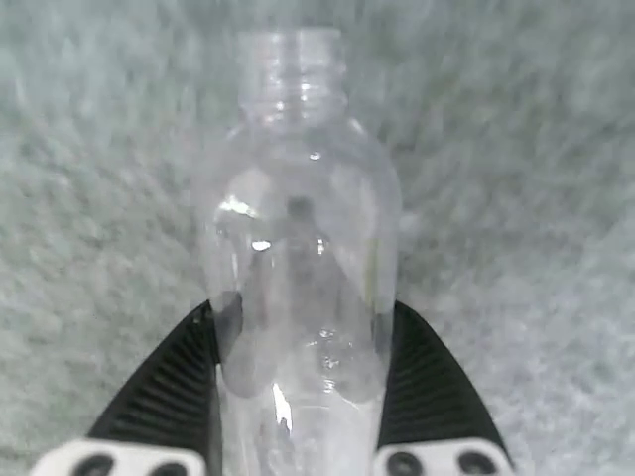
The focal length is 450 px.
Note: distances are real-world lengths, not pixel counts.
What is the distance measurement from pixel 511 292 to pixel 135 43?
0.379ft

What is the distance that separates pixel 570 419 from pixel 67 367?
170 mm

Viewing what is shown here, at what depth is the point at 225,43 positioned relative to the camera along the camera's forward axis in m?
0.103

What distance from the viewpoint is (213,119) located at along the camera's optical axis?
113 mm

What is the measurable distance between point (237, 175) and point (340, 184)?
1.05 inches

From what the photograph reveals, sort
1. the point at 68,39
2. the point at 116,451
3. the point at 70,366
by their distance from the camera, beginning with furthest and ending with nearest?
the point at 70,366 → the point at 68,39 → the point at 116,451

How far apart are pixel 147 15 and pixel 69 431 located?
0.156m

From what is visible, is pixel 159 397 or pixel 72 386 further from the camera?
pixel 72 386

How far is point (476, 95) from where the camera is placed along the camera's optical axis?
0.336 ft

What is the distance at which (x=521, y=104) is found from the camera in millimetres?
102

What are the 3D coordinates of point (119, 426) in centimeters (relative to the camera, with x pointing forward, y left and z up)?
(8.4, 3.9, -3.5)

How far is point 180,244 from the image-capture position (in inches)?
5.06

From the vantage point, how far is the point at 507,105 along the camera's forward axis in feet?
0.337

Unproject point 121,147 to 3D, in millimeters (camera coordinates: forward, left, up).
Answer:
(116, 53, 24)

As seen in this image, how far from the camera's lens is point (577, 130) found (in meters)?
0.104

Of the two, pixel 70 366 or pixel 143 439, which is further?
pixel 70 366

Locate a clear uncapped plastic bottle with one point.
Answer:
(299, 198)

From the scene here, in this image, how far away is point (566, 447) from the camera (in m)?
0.153
